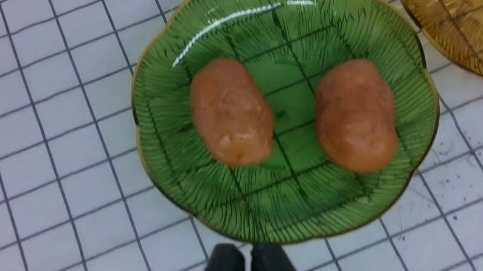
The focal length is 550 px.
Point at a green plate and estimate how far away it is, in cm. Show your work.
Location: (159, 62)
Endpoints: (137, 140), (429, 74)
Apparent size = √((429 − 137)² + (140 − 74)²) = 299 px
Real size ≈ 24.3 cm
Depth = focal length × real size ÷ apparent size = 550 × 24.3 ÷ 299 = 44.7 cm
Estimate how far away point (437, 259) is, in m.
0.434
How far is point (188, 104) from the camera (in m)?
0.479
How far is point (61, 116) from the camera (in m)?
0.492
